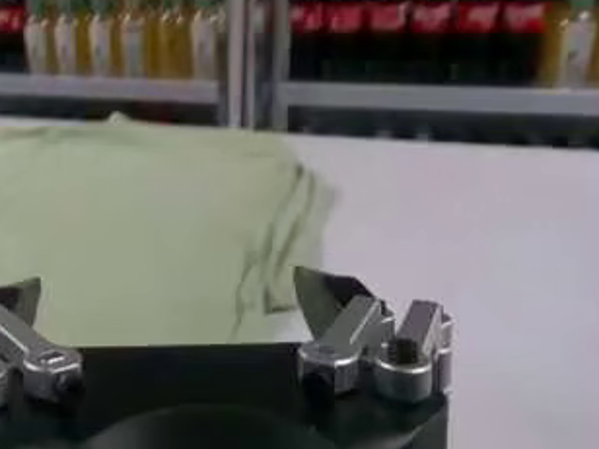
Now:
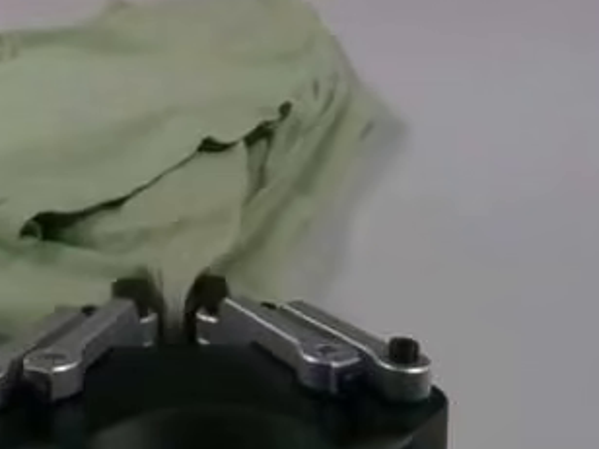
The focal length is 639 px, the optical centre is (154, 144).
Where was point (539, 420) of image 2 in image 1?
out of view
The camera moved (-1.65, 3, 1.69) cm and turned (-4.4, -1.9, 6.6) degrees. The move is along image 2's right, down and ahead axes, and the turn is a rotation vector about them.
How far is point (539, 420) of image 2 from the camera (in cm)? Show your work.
In image 1: out of view, so can't triangulate
Estimated depth ≈ 18.3 cm
